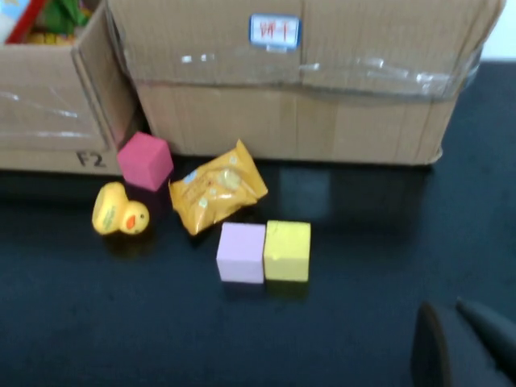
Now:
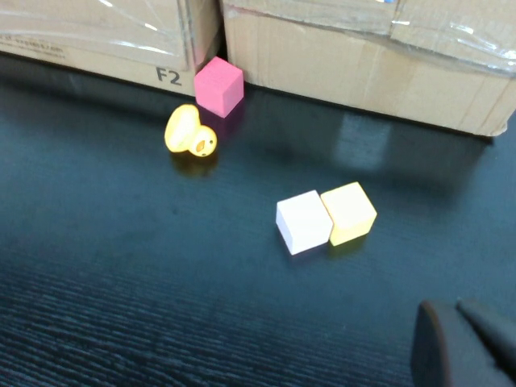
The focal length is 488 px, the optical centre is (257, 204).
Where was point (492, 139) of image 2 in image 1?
[430, 166]
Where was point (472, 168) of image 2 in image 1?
[416, 199]
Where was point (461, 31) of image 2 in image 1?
[369, 64]
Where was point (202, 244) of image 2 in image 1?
[145, 329]
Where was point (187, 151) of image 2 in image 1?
[118, 230]
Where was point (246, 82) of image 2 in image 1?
[174, 153]
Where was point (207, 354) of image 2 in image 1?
out of view
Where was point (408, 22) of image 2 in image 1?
[315, 66]
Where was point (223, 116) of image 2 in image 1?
[154, 189]
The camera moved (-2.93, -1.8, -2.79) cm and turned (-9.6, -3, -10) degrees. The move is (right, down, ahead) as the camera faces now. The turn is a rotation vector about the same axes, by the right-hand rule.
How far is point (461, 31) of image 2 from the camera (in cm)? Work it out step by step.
Match in image 1: (369, 64)
Lens distortion: small
Corrected for the turn = (369, 64) rotated by (9.6, 3, 10) degrees = (436, -6)
Disparity in y = -6 − 31 = -37 px
Pixels from centre = -6 − 204 = -210 px
Depth = (focal length × move down − pixels from centre × move ahead) ÷ disparity = (488 × (-1.8) − (-210) × (-2.79)) ÷ (-37) = (-878.4 − 585.9) ÷ (-37) = -1464.3 ÷ (-37) = 39.6 cm
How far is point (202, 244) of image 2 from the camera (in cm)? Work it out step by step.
Match in image 1: (145, 329)
Lens distortion: small
Corrected for the turn = (145, 329) rotated by (9.6, 3, 10) degrees = (162, 226)
Disparity in x = 162 − 202 = -40 px
Pixels from centre = 162 − 257 = -95 px
Depth = (focal length × move right − pixels from centre × move ahead) ÷ disparity = (488 × (-2.93) − (-95) × (-2.79)) ÷ (-40) = (-1429.84 − 265.05) ÷ (-40) = -1694.89 ÷ (-40) = 42.4 cm
